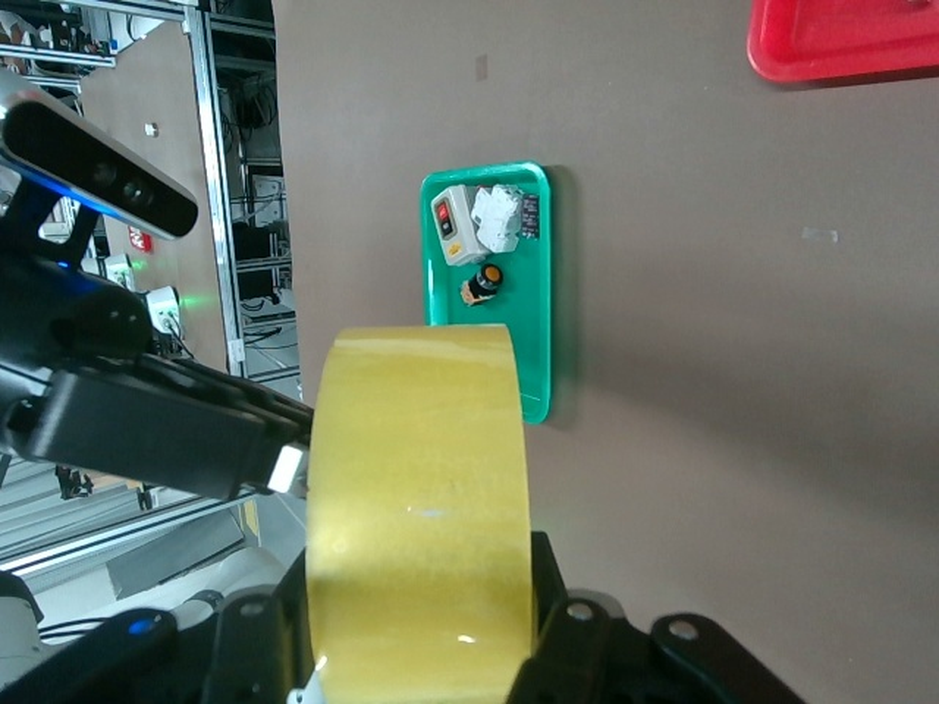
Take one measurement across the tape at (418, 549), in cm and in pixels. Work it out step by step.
Real size ≈ 4.4 cm
Edge pixels: (308, 519), (527, 513)
Size in the image = √((527 − 308)² + (519 − 513)²) = 219 px
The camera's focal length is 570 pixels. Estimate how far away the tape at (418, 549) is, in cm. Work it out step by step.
Depth = focal length × real size / size in the image = 570 × 4.4 / 219 = 11.5 cm
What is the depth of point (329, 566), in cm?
11.4
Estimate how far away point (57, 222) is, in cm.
24.3
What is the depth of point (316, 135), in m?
1.142
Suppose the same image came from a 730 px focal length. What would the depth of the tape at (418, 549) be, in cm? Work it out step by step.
Depth = focal length × real size / size in the image = 730 × 4.4 / 219 = 14.7 cm
